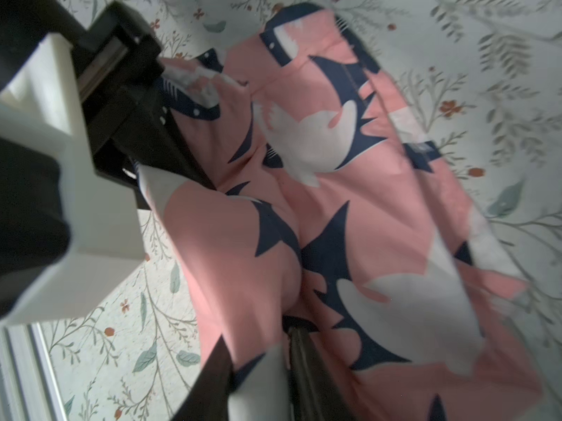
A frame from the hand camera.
camera proximity the spot at pixel column 389, row 254 vs the spot at pixel column 224, row 335 ... the spot at pixel column 224, row 335
the spot at pixel column 5, row 377 depth ... 0.232 m
line length the spot at pixel column 522, row 235 to the spot at pixel column 420, row 165 ... 0.073 m
the spot at pixel column 337, row 231 z-depth ... 0.171 m
depth at the spot at pixel column 522, row 235 ... 0.163 m
range to the spot at pixel column 420, row 165 ... 0.178 m
estimated depth of the spot at pixel column 433, row 389 ... 0.142 m
